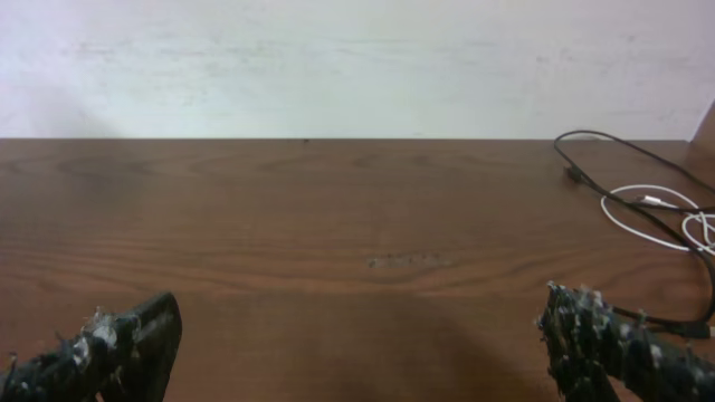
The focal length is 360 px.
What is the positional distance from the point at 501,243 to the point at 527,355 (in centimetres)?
13.3

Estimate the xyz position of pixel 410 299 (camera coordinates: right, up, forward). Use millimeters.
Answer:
(50, -89, 319)

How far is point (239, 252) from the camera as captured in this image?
37.3 centimetres

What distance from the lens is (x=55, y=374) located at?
0.195 ft

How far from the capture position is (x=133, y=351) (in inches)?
2.94

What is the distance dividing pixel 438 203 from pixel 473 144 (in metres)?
0.201

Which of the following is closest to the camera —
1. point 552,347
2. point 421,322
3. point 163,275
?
point 552,347

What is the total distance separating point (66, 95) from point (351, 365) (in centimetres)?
64.0

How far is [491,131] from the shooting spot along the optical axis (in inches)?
23.97

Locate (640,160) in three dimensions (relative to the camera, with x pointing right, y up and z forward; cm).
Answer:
(43.6, 5.9, 54.7)

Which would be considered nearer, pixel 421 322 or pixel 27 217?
pixel 421 322

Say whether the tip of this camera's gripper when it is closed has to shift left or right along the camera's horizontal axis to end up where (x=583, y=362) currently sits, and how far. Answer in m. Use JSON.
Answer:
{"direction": "right", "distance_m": 0.052}

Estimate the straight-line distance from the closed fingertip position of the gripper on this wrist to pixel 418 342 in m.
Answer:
0.209

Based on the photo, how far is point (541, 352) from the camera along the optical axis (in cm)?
27.3

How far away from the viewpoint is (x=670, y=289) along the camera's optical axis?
0.326m

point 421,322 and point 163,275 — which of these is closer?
point 421,322

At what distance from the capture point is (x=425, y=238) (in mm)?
390

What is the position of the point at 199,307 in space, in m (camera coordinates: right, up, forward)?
(-0.134, -0.094, 0.312)

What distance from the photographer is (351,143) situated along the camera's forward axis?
1.971 ft

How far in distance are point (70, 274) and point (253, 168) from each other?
25.1 cm

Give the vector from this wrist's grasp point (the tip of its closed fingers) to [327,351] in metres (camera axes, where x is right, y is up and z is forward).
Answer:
(-0.020, -0.081, 0.182)

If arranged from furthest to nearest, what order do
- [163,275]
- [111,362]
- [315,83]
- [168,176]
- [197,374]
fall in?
[315,83]
[168,176]
[163,275]
[197,374]
[111,362]

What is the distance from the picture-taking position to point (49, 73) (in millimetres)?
569

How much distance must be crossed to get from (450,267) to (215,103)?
45.8 centimetres

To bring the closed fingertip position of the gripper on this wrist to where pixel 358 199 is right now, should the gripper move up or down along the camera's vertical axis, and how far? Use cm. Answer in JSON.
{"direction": "up", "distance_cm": 3.5}

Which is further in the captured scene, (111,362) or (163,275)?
(163,275)

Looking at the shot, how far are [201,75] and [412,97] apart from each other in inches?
13.22
